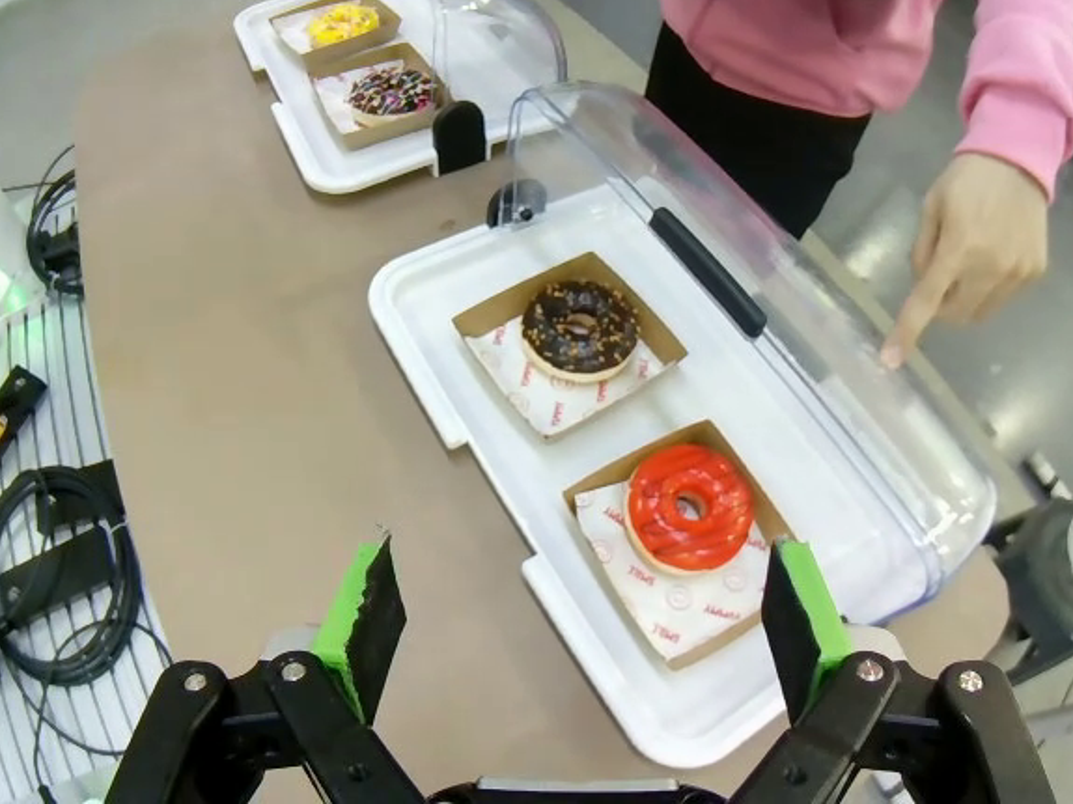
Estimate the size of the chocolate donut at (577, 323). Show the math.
True size ≈ 9.2 cm
Edge pixels: (523, 332), (639, 332)
Size in pixels = 639 - 523 = 116 px
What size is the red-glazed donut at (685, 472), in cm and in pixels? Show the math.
True size ≈ 9.1 cm
Edge pixels: (689, 444), (689, 571)
Size in pixels = 571 - 444 = 127 px
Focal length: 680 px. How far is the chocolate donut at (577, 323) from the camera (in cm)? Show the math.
Depth = focal length · true size / size in pixels = 680 · 9.2 / 116 = 53.9 cm
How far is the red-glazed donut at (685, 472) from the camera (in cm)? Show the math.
Depth = focal length · true size / size in pixels = 680 · 9.1 / 127 = 48.7 cm
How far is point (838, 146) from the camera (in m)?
0.773
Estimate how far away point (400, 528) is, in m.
0.464
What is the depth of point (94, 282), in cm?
54.8
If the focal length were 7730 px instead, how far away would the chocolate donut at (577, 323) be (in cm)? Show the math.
Depth = focal length · true size / size in pixels = 7730 · 9.2 / 116 = 613.1 cm
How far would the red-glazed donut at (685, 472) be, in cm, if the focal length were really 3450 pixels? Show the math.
Depth = focal length · true size / size in pixels = 3450 · 9.1 / 127 = 247.2 cm
